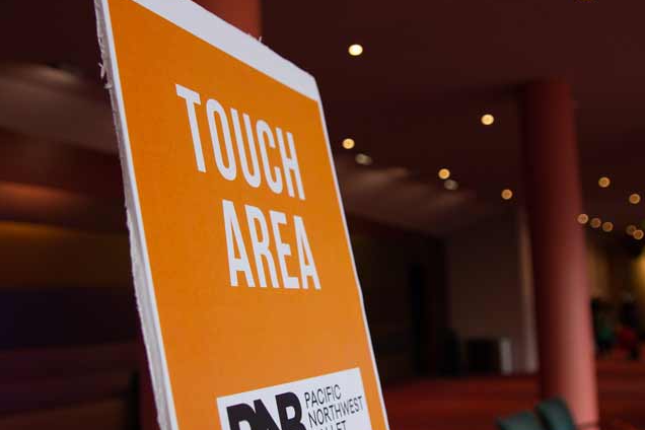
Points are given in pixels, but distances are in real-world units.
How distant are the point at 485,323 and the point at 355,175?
24.0ft

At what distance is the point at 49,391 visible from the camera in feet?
26.9

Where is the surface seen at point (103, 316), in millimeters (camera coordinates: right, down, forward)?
(-2648, 1235, 9162)

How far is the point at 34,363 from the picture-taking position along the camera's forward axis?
815cm

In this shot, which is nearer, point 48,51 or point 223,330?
point 223,330

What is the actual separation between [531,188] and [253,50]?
6775 mm

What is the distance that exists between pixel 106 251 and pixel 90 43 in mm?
3517

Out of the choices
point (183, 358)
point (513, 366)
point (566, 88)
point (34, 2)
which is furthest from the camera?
point (513, 366)

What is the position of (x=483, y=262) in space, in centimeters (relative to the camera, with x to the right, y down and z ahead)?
(405, 119, 1946)

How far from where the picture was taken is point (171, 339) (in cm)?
112

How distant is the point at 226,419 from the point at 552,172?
7180 mm

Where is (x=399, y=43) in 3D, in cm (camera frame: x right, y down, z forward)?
(67, -152, 682)

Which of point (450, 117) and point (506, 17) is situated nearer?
point (506, 17)

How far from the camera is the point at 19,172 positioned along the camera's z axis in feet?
26.1

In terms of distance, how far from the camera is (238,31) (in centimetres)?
158

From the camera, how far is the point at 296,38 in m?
6.55

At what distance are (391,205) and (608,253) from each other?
54.8 ft

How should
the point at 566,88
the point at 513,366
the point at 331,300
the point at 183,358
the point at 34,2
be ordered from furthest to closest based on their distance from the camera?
the point at 513,366 > the point at 566,88 > the point at 34,2 > the point at 331,300 > the point at 183,358

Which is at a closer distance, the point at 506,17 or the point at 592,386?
the point at 506,17

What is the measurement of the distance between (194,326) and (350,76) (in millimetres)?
6743

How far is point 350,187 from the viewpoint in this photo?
46.1 feet

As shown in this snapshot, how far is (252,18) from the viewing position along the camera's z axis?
8.80 ft

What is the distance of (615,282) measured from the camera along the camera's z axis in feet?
97.5
